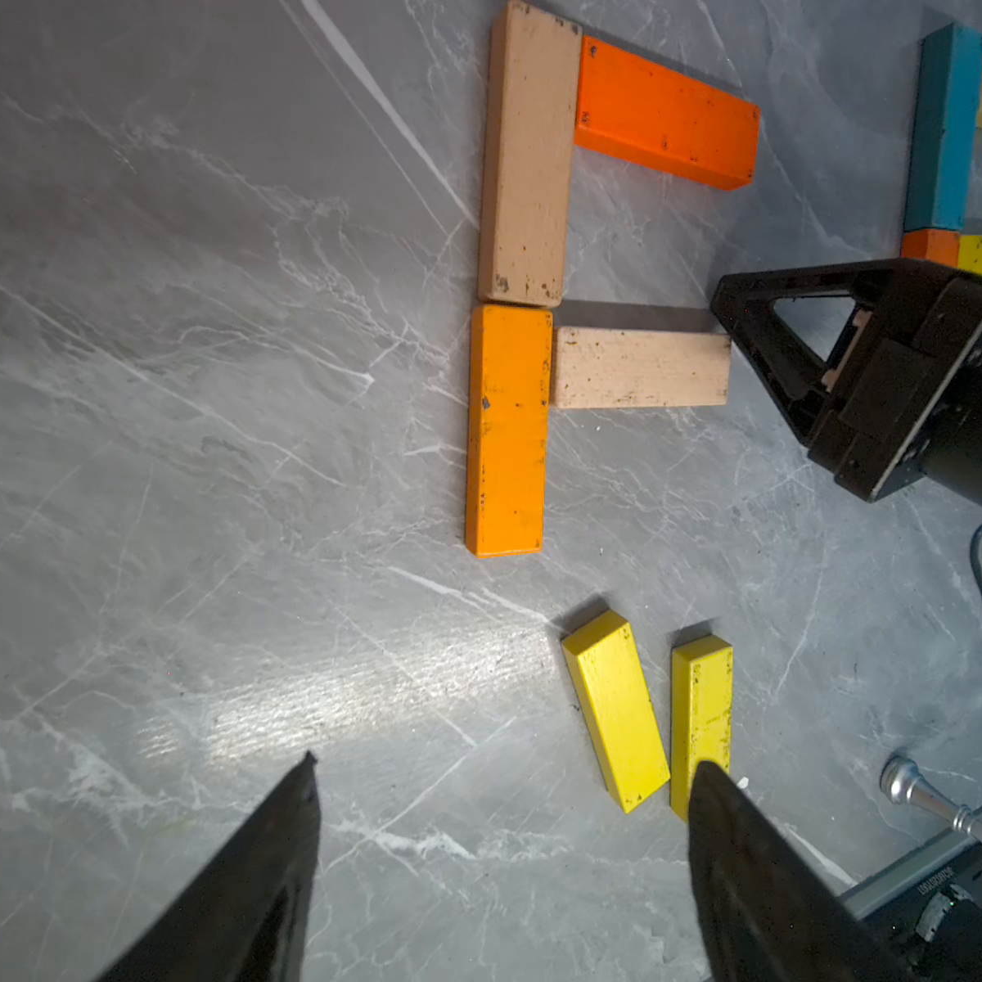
- Break down the path from the hand to the pale upright plank @ (527, 154) into its three gripper-frame parts.
- I'd say 0.6 cm right, 9.7 cm up and 15.6 cm forward.
- How far in the gripper's pointing direction does the amber plank @ (505, 424) lie beyond the fingertips?
- Something like 12.9 cm.
- How much should the hand move in the plane normal to the approach direction to point right at the amber plank @ (505, 424)?
- 0.2 cm left and 1.4 cm up in the gripper's frame.
